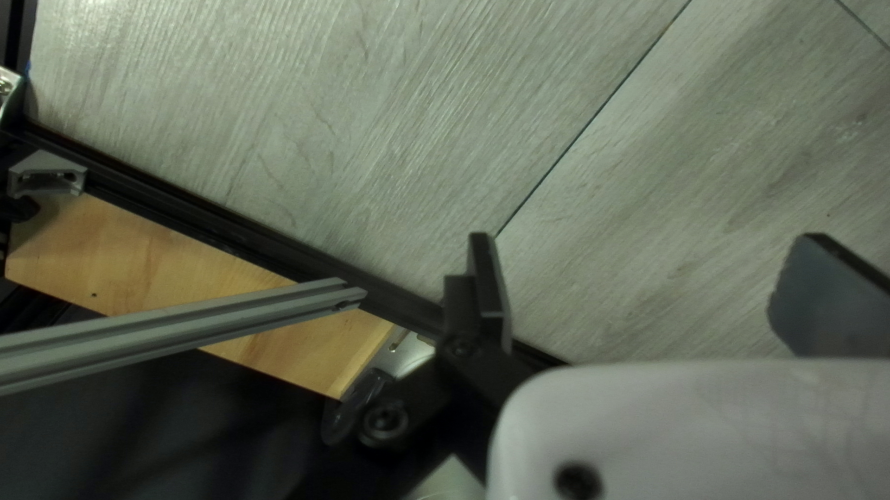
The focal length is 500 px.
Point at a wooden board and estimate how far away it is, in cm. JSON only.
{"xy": [158, 251], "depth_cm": 37.5}
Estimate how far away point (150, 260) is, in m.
0.380
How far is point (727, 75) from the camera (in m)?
0.297
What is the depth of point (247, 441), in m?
0.697
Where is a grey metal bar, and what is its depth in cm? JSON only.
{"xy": [175, 324], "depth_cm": 26.9}
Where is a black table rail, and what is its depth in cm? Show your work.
Position in the image: (231, 243)
Opposite edges: (214, 247), (231, 211)
Size in the image = sqrt((231 - 214)**2 + (247 - 211)**2) = 40 px
True size ~ 2.8 cm
Distance from the camera = focal length * true size / size in the image = 500 * 2.8 / 40 = 35.0 cm
